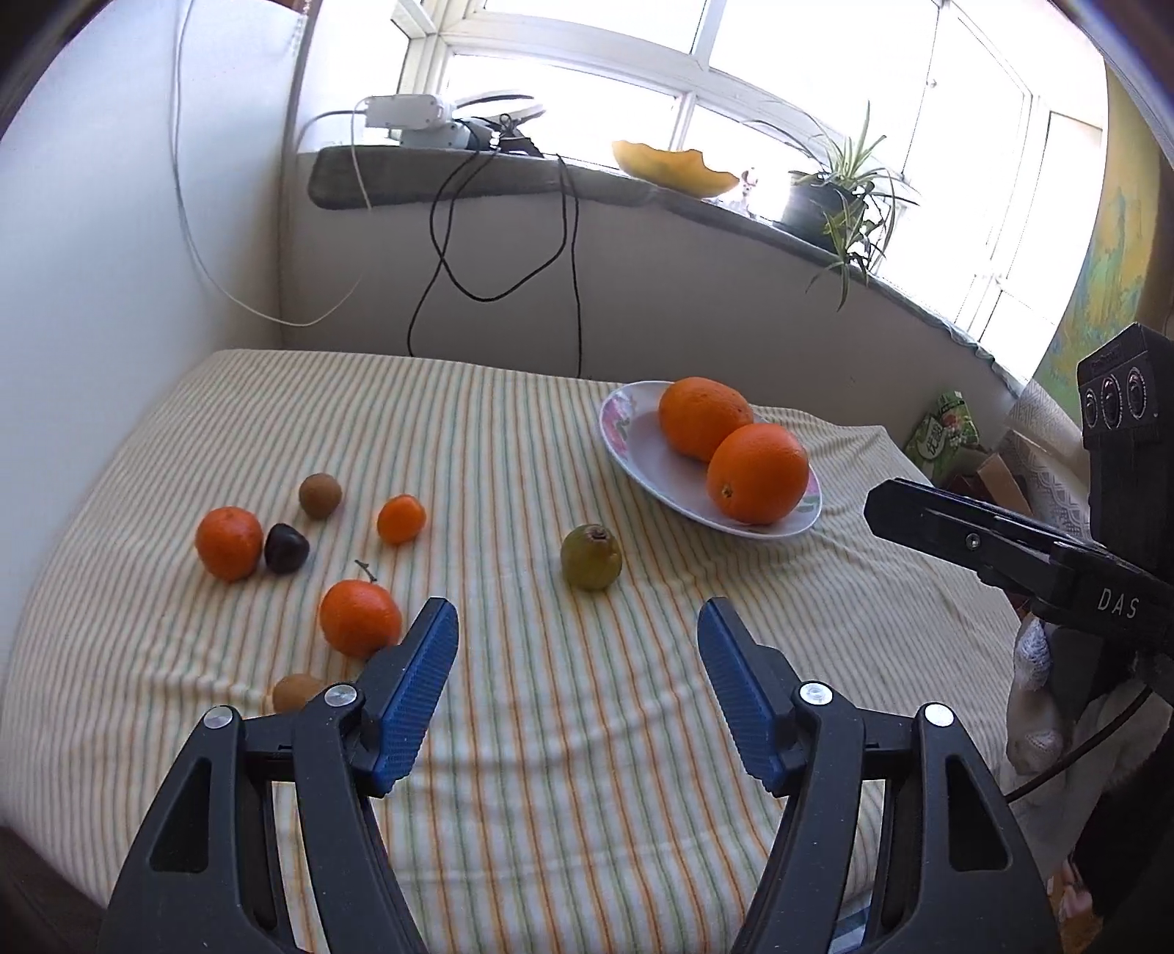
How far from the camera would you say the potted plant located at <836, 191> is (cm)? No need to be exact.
44

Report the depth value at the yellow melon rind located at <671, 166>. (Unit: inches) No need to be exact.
17

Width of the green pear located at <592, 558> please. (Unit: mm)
31

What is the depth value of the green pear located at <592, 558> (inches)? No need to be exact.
9

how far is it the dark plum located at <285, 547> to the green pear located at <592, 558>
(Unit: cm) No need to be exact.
16

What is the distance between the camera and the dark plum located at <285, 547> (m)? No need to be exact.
0.19

